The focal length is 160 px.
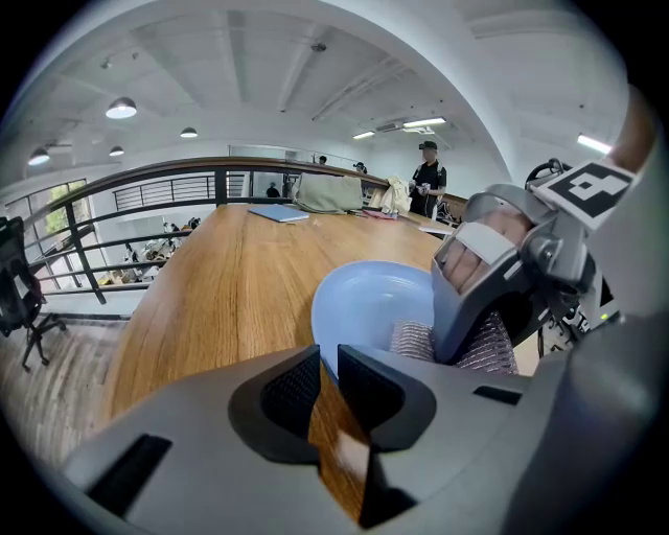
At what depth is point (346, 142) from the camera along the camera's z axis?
4.788 m

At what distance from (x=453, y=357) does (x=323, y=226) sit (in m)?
0.478

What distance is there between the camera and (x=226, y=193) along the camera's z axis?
0.712 metres

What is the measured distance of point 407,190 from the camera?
1.065m

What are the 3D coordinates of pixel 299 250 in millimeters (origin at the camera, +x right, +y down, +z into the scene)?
(-66, -36, 322)

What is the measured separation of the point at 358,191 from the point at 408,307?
0.720m

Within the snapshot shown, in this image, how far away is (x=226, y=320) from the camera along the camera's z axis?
0.480 feet

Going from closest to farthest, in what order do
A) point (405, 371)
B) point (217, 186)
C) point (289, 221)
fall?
1. point (405, 371)
2. point (289, 221)
3. point (217, 186)

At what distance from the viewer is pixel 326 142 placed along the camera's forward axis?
464.3 cm

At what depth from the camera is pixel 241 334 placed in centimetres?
13.7

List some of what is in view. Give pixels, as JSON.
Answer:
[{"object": "standing person", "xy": [429, 177]}]

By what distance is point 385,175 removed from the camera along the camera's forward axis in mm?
4694

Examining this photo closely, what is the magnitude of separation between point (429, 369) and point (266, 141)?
622.7 cm

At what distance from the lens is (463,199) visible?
301.7 centimetres

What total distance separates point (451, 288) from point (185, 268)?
34.6 cm

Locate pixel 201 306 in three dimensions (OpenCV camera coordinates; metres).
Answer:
(-0.153, 0.046, 0.152)

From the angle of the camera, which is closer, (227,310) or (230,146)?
(227,310)

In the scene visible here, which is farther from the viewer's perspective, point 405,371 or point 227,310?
point 227,310
